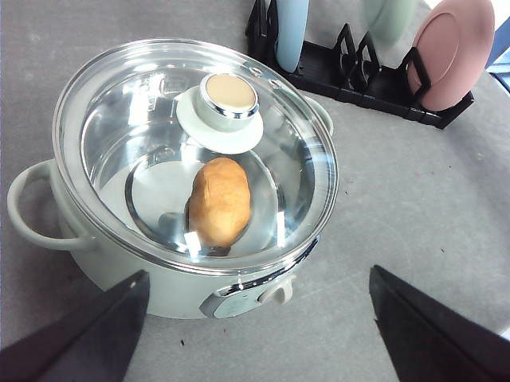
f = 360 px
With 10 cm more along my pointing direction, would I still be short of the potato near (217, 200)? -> yes
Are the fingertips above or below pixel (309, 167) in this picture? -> below
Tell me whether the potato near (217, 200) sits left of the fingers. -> yes
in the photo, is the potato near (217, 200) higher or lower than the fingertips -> higher
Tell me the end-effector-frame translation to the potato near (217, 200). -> 4.0 cm left, 5.2 cm down and 19.9 cm forward
